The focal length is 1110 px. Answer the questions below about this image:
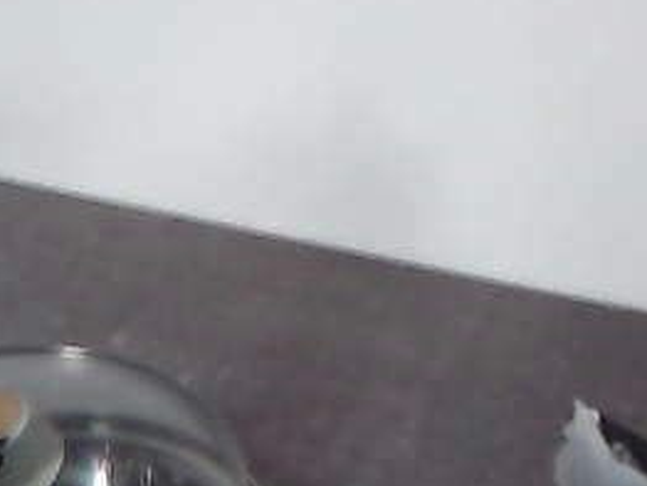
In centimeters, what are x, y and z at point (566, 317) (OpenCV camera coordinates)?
(19.4, 5.9, 91.5)

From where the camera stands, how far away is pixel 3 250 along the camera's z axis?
101.6cm

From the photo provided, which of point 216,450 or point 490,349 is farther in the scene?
point 490,349

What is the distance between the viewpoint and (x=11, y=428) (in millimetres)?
539

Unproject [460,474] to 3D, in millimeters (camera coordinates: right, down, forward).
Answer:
(92, 157, 767)

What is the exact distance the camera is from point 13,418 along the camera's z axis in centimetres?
54.4

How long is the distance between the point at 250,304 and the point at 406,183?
6.59 inches

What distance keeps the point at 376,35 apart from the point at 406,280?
213 mm

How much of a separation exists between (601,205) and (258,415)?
31.6cm

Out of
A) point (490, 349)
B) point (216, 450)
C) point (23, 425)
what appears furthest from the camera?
point (490, 349)

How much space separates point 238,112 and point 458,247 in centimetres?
22.5

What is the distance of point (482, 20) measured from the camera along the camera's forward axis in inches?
33.39

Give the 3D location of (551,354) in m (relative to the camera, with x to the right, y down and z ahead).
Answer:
(0.174, 0.085, 0.874)

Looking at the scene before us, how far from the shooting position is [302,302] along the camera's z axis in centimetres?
93.8

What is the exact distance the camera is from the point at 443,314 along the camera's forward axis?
921mm

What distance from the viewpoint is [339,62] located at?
915 mm

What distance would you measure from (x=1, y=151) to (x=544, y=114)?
1.819ft

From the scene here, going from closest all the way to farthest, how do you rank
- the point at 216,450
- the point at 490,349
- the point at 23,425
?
the point at 23,425, the point at 216,450, the point at 490,349

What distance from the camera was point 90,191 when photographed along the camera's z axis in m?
1.096

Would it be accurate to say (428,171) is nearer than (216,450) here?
No

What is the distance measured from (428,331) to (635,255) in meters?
0.173

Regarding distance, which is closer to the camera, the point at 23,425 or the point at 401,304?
the point at 23,425

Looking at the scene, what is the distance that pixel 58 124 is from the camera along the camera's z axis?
1068mm
